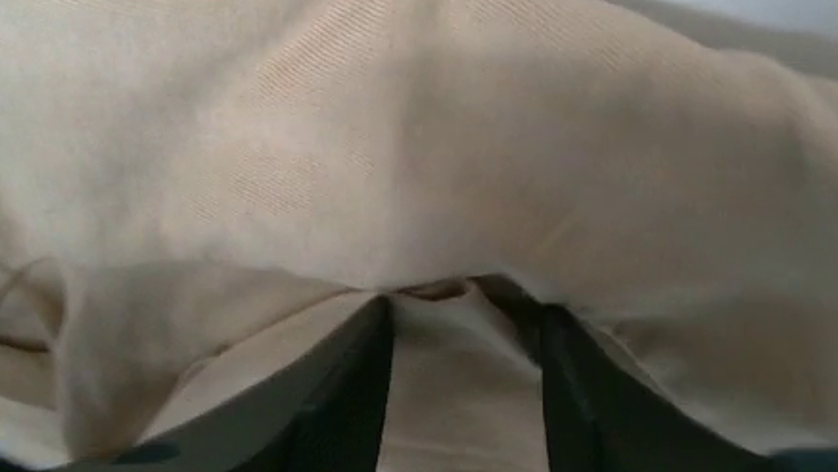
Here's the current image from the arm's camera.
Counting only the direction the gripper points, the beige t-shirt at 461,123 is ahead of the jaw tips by 0.7 centimetres.
